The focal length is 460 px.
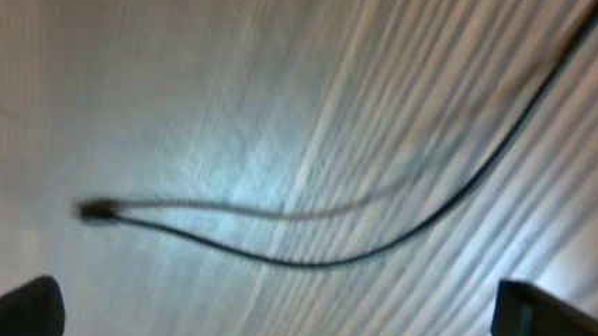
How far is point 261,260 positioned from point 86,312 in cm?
13.0

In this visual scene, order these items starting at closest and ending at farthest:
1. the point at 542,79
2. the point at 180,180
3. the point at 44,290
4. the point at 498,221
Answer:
the point at 44,290 < the point at 542,79 < the point at 498,221 < the point at 180,180

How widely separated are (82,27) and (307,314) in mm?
167

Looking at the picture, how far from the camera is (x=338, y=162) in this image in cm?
18.2

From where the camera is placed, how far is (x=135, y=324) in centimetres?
27.0

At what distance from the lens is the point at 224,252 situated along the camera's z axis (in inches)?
8.75

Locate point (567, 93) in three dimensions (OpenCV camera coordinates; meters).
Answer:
(0.087, -0.024, 0.149)

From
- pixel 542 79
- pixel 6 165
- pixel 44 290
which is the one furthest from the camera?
pixel 6 165

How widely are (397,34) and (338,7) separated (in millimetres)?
22

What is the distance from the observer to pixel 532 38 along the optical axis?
0.467 feet

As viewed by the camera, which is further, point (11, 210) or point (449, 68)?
point (11, 210)

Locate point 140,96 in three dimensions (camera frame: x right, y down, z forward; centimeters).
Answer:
(-6.6, -3.0, 18.7)

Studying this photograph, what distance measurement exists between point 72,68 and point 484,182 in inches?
6.76

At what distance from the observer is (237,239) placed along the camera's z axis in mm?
216

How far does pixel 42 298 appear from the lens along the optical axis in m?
0.087

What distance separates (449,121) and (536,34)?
3.9 cm

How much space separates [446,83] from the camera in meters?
0.156

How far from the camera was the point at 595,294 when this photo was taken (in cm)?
18.7

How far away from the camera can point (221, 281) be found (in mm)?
234

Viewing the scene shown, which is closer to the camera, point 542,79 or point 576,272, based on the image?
point 542,79

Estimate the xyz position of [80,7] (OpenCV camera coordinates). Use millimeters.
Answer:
(-85, -63, 171)

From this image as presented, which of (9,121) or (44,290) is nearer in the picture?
(44,290)

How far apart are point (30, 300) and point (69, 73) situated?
13.3 centimetres
